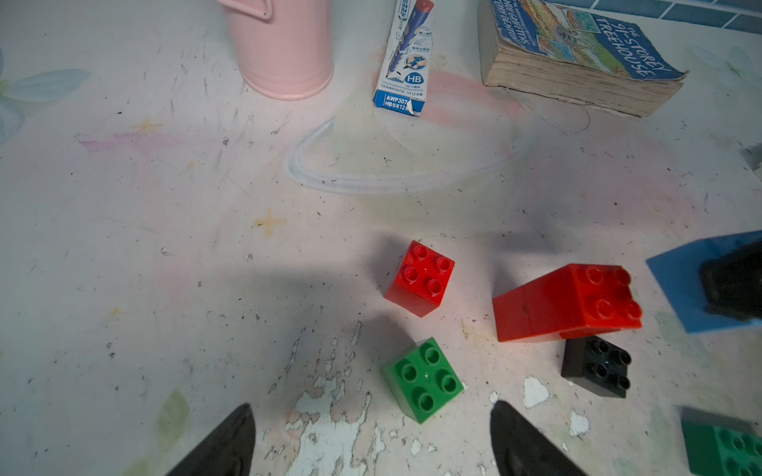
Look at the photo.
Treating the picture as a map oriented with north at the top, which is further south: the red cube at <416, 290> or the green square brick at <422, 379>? The green square brick.
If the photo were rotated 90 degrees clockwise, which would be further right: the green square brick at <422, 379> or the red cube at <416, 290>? The red cube.
